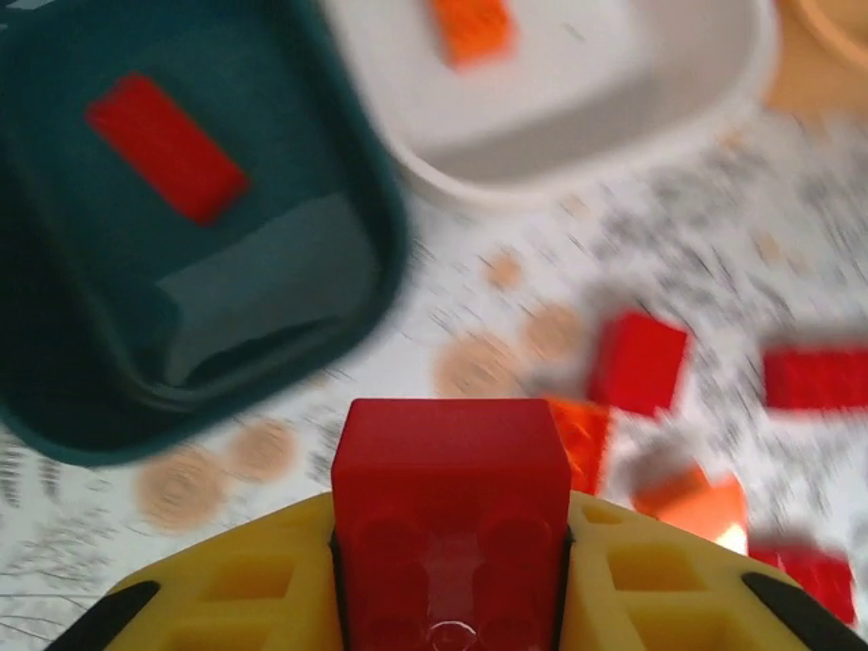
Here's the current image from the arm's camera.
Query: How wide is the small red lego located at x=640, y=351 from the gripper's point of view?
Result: 3.5 cm.
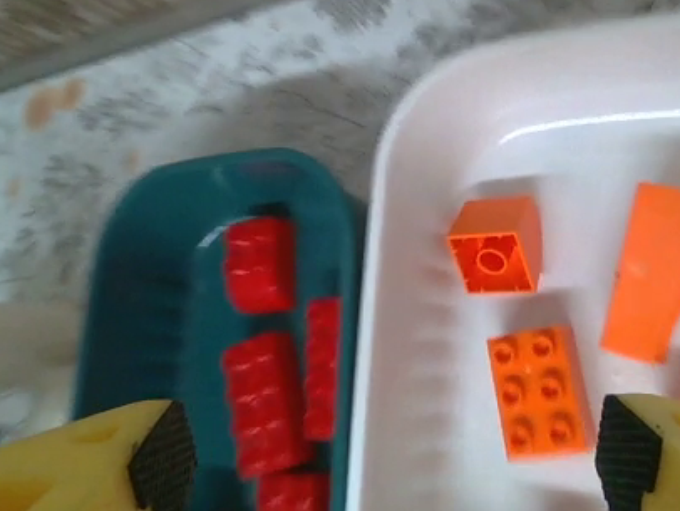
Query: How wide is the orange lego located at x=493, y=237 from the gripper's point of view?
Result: 3.8 cm.
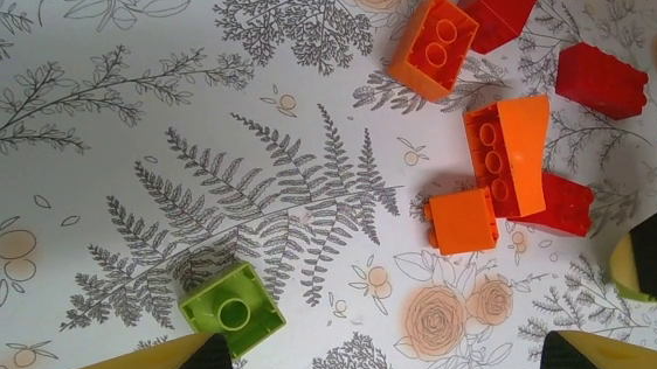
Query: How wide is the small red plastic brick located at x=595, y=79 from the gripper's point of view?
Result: 3.6 cm.
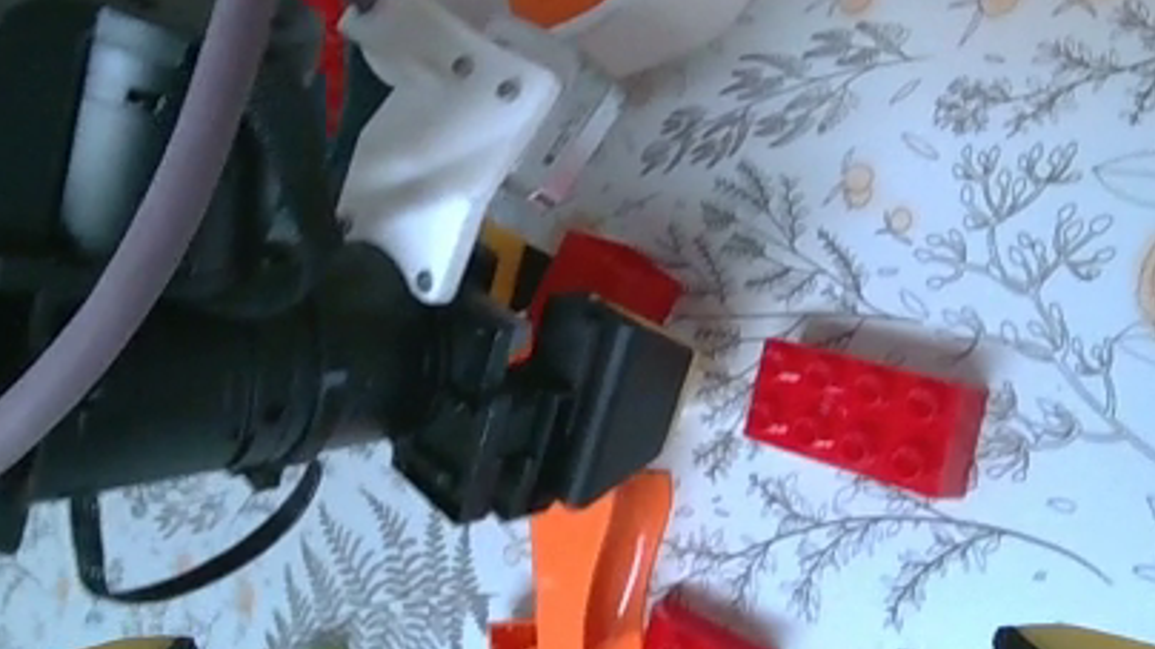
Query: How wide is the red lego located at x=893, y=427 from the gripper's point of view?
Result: 3.0 cm.
